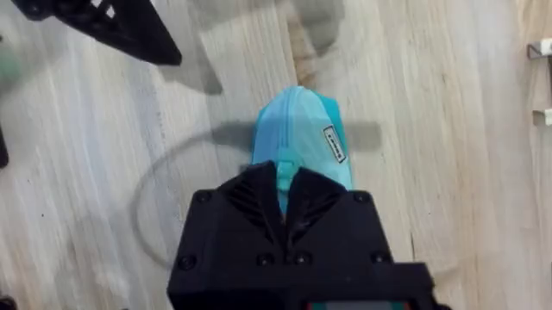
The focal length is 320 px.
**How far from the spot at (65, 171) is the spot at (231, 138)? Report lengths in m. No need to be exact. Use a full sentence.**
The spot at (231, 138) and the spot at (65, 171) sit about 0.16 meters from each other.

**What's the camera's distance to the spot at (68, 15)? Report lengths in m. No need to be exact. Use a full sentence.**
The range from the camera to the spot at (68, 15) is 0.14 meters.

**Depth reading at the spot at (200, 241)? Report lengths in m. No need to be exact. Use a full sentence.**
The distance from the camera to the spot at (200, 241) is 0.13 meters.

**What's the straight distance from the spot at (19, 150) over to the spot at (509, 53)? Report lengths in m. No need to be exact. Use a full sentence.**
A straight line from the spot at (19, 150) to the spot at (509, 53) would be 0.49 meters long.

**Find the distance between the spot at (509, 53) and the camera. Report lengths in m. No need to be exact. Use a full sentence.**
The estimated depth of the spot at (509, 53) from the camera is 0.32 meters.

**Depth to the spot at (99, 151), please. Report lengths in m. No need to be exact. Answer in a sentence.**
The distance from the camera to the spot at (99, 151) comes out to 0.31 meters.

